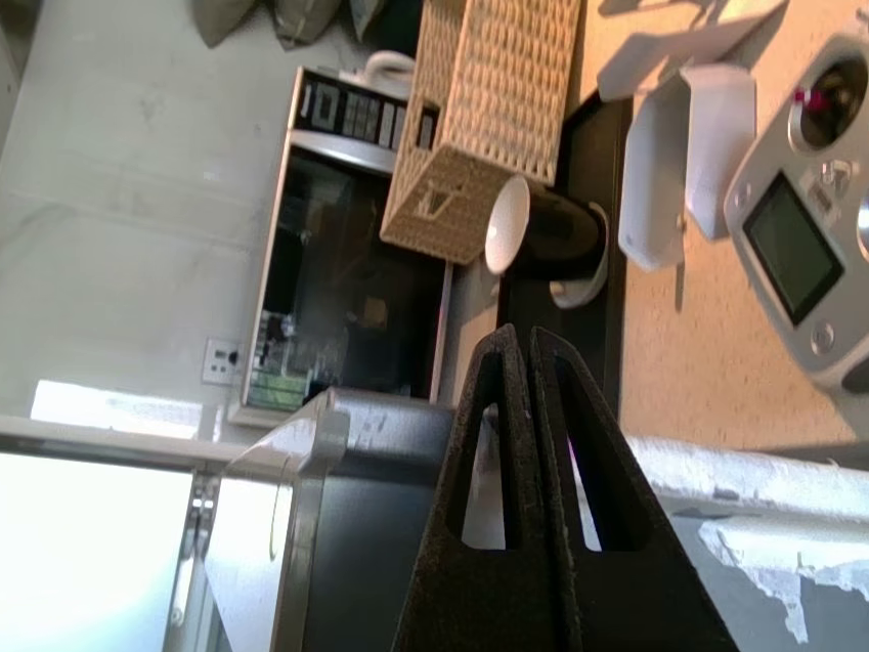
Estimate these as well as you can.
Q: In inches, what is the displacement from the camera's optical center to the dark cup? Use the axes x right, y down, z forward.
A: (2.7, -4.4, 23.8)
